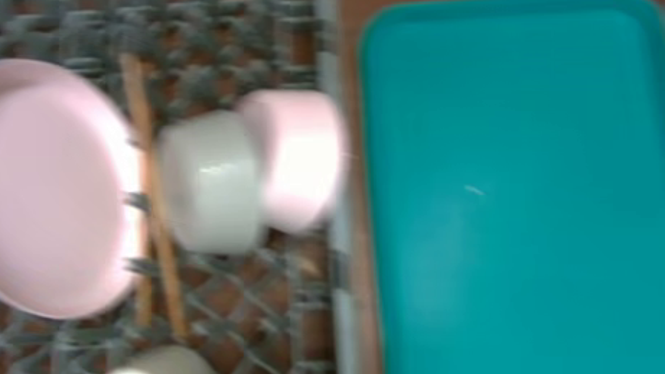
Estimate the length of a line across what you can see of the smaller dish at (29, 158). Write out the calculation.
True size ≈ 17.4 cm
Edges: (31, 61), (31, 312)
Apparent size = 312 - 61 = 251 px
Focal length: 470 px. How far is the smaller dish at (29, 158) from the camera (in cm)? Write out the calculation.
Distance = focal length × true size / apparent size = 470 × 17.4 / 251 = 32.6 cm
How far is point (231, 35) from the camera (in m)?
0.468
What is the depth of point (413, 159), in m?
0.457
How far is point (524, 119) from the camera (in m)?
0.460
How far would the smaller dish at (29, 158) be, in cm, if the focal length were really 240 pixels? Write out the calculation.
Distance = focal length × true size / apparent size = 240 × 17.4 / 251 = 16.6 cm
